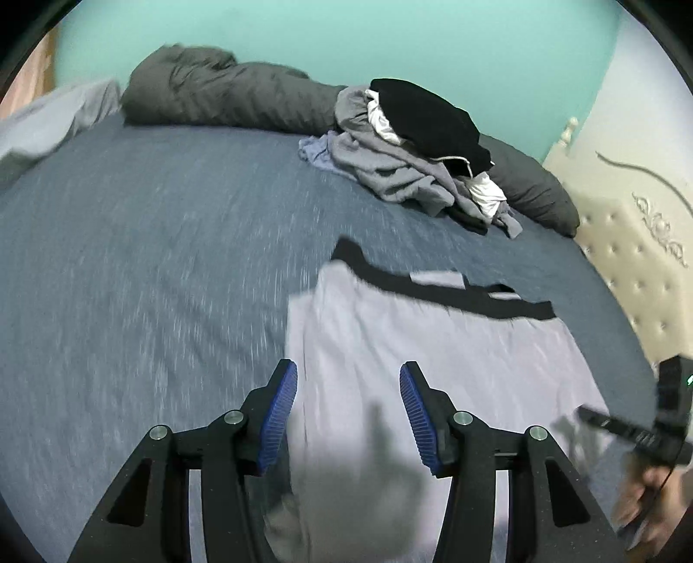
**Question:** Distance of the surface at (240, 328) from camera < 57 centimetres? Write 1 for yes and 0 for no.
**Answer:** 1

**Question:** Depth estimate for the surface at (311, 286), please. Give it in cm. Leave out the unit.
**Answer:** 29.7

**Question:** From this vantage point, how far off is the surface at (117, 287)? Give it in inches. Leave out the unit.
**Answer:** 8.2

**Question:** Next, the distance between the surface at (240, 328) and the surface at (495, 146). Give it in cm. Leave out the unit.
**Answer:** 105.7

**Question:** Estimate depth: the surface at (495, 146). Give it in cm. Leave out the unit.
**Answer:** 79.1

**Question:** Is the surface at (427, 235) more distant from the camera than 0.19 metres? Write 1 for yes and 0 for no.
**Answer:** 1

